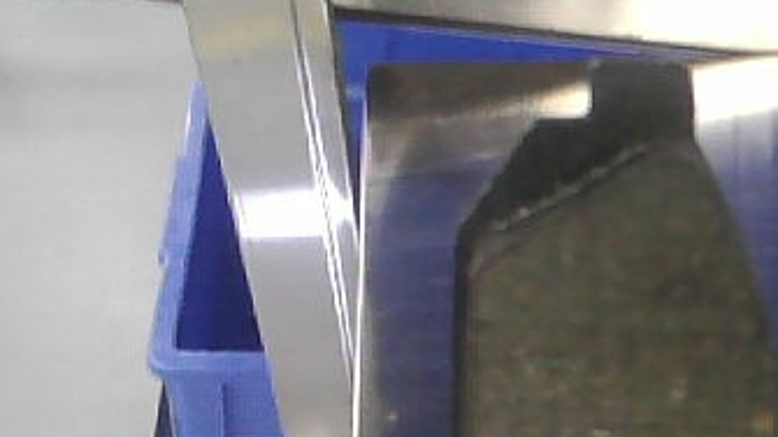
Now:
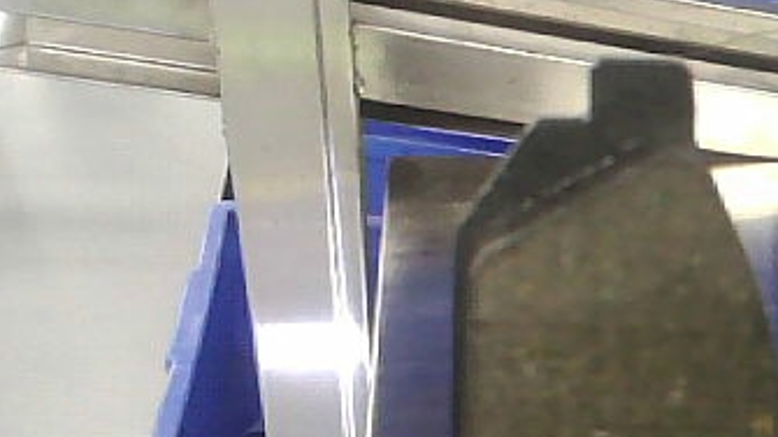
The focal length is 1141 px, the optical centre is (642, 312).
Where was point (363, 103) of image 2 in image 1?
[335, 10]
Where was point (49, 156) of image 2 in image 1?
[24, 5]
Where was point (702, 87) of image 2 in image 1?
out of view
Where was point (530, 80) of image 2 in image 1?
out of view
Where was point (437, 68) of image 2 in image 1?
out of view
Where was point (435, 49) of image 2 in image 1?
out of view
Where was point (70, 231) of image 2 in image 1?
[53, 85]
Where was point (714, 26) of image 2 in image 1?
out of view
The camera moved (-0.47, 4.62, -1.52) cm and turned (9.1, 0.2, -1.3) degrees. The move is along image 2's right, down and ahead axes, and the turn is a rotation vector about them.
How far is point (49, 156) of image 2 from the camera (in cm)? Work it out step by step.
Match in image 1: (24, 5)
Lens distortion: small
Corrected for the turn = (24, 5) rotated by (-9.1, -0.2, 1.3) degrees = (42, 179)
Parallax in y = 179 - 156 = 23 px
Pixels from centre = 179 - 312 = -133 px
Depth = (focal length * move down - pixels from centre * move ahead) / parallax = (1141 * 4.62 - (-133) * (-1.52)) / 23 = (5271.42 - 202.16) / 23 = 5069.26 / 23 = 220.4 cm
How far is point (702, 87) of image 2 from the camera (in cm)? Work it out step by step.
Match in image 1: out of view, so can't triangulate
Depth ~ 62.1 cm
